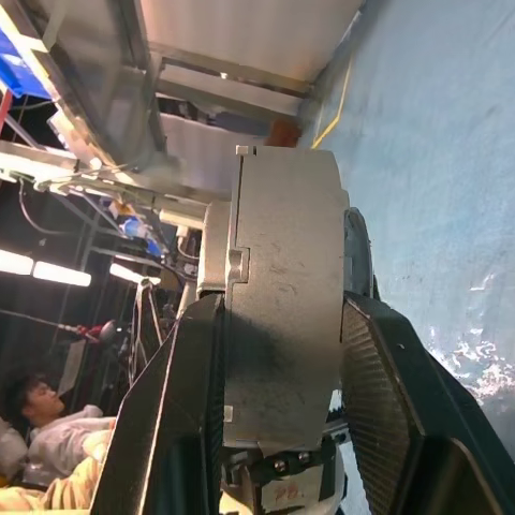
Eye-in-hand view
Find the true width of the round grey metal motor housing.
=> 2.5 centimeters
Along its longest axis, how long is the round grey metal motor housing?
=> 7.4 centimeters
